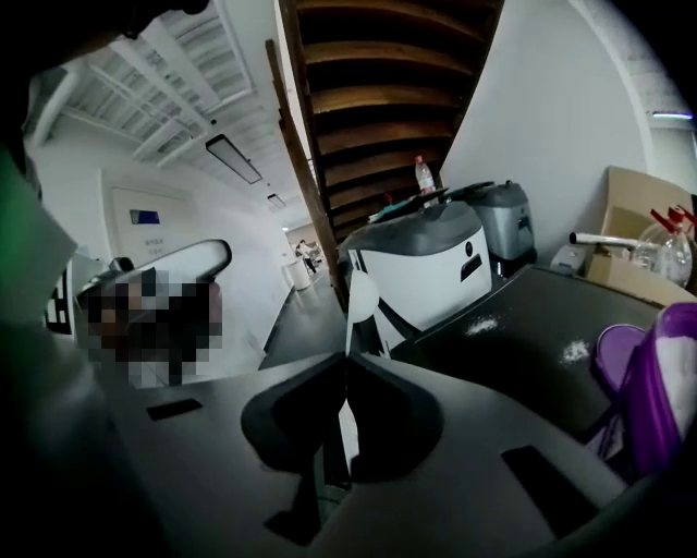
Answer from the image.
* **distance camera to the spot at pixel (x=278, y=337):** 2.03 m.
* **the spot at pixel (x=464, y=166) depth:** 1.13 m.
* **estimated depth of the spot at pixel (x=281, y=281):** 3.27 m.
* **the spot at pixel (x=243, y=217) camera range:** 2.55 m.
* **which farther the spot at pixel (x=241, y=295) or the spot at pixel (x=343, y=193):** The spot at pixel (x=241, y=295).
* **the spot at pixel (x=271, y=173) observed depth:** 2.64 m.
